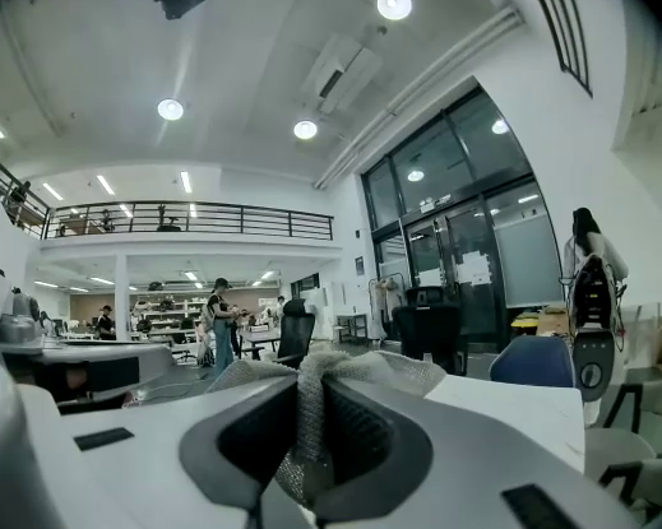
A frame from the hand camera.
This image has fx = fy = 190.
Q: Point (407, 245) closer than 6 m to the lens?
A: Yes.
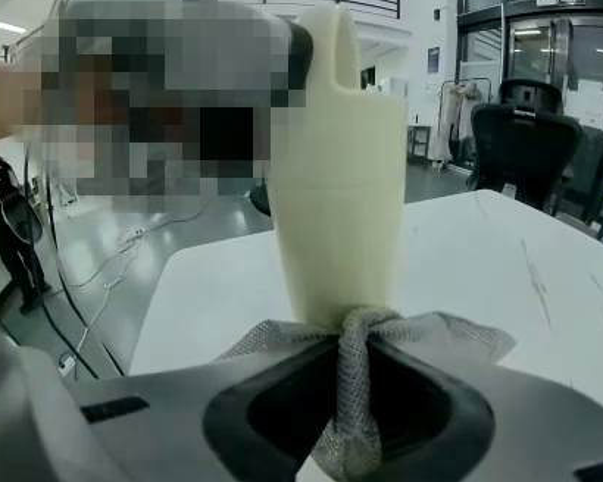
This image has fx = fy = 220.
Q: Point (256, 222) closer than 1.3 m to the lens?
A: No.
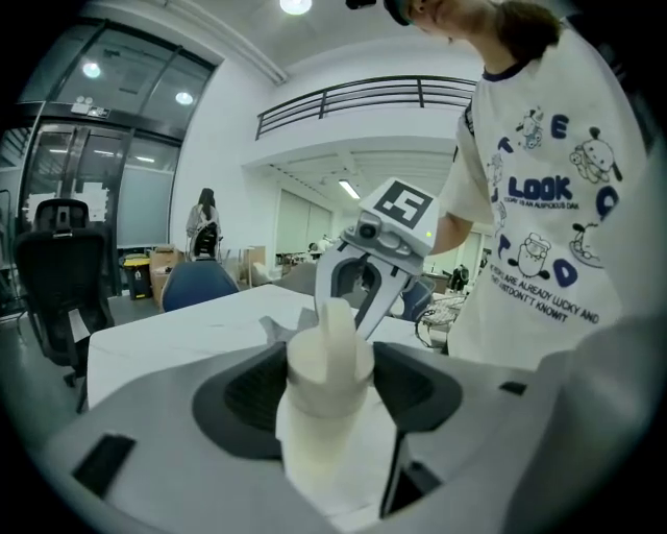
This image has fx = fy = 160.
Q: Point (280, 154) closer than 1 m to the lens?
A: No.
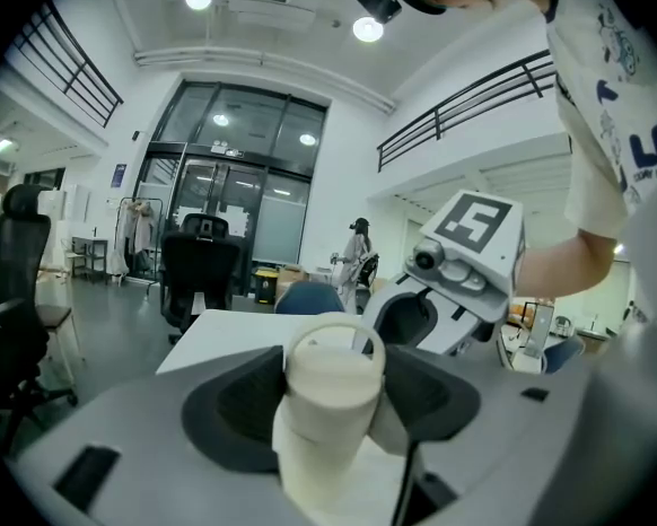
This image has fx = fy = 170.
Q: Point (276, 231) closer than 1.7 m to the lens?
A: No.
